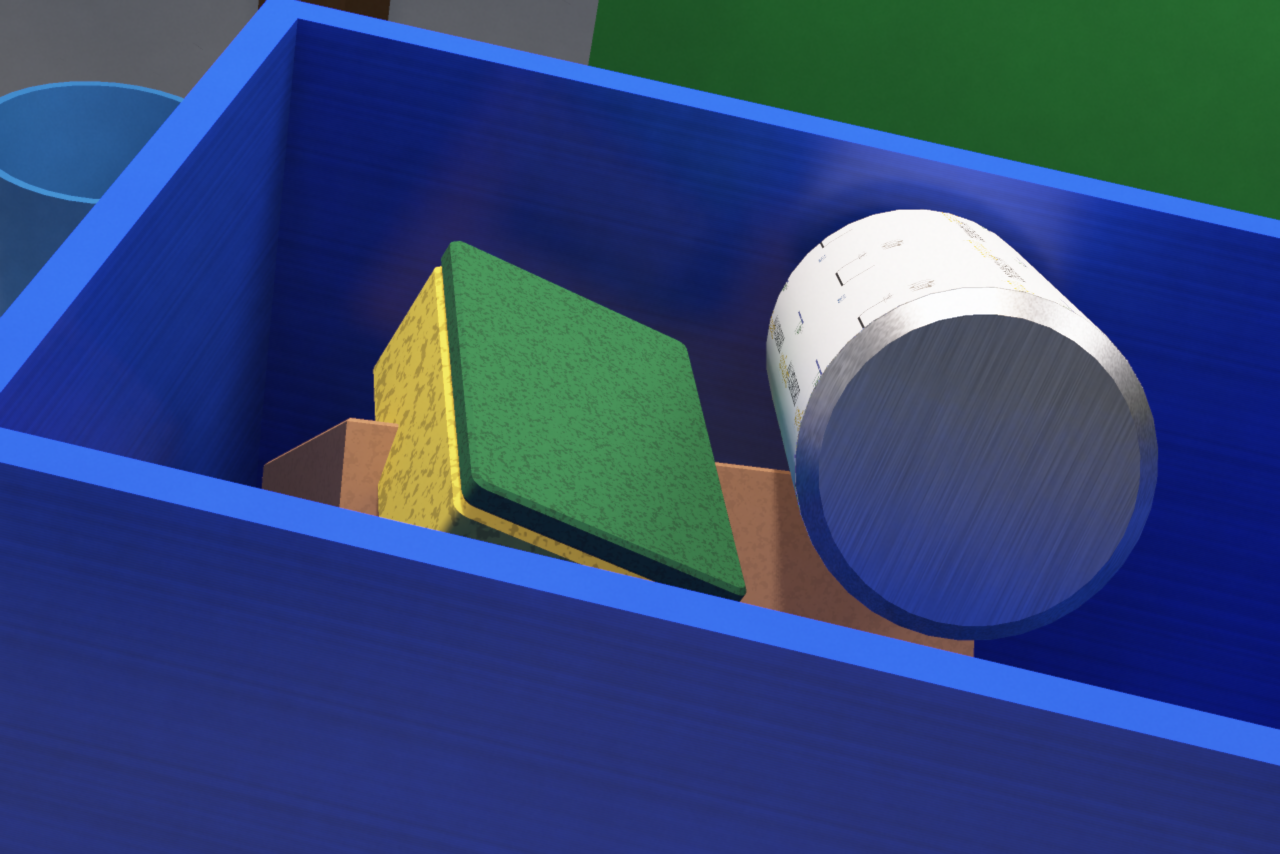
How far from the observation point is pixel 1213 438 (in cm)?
55.8

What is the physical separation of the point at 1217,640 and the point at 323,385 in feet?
0.763

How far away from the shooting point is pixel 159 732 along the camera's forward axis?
406 millimetres

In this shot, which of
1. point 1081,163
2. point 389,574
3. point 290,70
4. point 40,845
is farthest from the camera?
point 1081,163

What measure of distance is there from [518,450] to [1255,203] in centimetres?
60.4

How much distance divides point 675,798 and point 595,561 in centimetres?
6.5

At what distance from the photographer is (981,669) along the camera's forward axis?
37.7 cm

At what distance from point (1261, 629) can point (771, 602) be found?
0.145 meters

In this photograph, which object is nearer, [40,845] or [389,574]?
[389,574]

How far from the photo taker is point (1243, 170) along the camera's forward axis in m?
0.974

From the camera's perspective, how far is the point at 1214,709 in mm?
598

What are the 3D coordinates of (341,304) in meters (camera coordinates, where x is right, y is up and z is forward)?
(-0.073, 0.030, 0.580)

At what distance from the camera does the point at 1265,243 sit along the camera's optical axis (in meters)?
0.530

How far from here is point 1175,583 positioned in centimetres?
58.1

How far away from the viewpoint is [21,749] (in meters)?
0.413

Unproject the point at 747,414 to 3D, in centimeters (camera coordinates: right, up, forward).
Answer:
(2.6, 0.3, 57.6)

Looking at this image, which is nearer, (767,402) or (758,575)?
(758,575)
